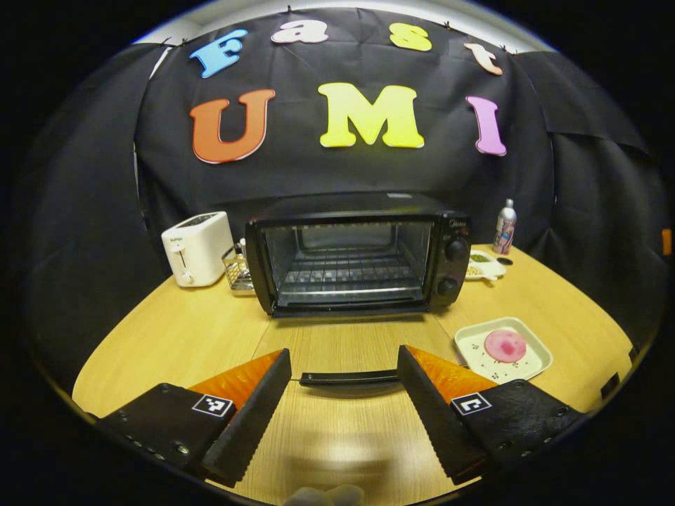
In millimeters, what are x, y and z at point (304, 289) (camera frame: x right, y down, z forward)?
(-56, 69, 368)

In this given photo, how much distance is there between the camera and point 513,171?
61.8 cm

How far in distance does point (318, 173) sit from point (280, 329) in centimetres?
50.6

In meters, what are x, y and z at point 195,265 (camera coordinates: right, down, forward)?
(-0.316, 0.028, 0.425)

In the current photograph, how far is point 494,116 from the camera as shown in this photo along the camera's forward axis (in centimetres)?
53.5

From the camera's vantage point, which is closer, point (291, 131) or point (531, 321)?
point (531, 321)

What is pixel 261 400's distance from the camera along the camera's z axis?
0.271ft

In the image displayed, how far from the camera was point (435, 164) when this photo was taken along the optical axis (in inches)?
24.77

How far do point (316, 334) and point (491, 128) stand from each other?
93.0cm

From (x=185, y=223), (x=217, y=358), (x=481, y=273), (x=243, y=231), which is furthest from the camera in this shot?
(x=243, y=231)

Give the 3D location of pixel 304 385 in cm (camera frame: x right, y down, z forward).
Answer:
(-3.8, 16.3, 20.3)

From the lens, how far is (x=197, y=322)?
334 mm

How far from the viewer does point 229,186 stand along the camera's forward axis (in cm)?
61.7

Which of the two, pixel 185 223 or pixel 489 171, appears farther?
pixel 489 171

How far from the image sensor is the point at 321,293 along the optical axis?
35.5 cm

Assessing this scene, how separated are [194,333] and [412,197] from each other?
483 millimetres

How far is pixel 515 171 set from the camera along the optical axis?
0.62 meters

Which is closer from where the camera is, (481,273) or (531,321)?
(531,321)

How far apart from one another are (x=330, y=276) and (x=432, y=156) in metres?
0.56

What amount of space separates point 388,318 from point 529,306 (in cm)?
28.4

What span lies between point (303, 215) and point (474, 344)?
31.4 cm

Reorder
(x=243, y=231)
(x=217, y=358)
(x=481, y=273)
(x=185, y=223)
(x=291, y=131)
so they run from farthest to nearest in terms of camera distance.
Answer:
(x=243, y=231) > (x=291, y=131) > (x=185, y=223) > (x=481, y=273) > (x=217, y=358)

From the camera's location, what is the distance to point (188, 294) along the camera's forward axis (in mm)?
419
